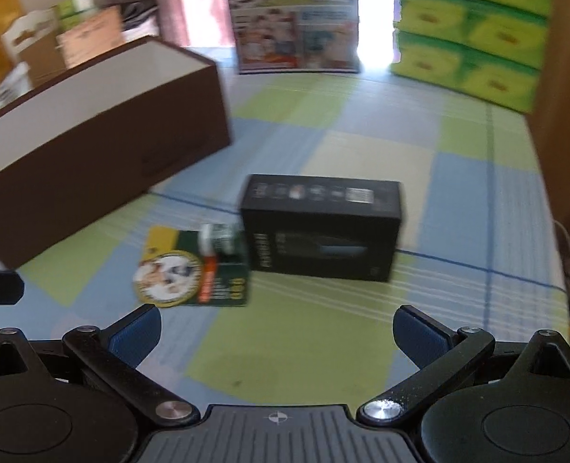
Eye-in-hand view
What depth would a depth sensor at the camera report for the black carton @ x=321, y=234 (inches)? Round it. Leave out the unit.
11
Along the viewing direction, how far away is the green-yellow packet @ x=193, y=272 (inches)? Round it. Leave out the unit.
13
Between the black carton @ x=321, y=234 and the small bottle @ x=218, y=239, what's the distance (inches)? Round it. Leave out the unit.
4
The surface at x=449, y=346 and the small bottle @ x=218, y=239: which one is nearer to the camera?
surface at x=449, y=346
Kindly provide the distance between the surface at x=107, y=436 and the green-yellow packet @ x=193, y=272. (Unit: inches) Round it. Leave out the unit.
11
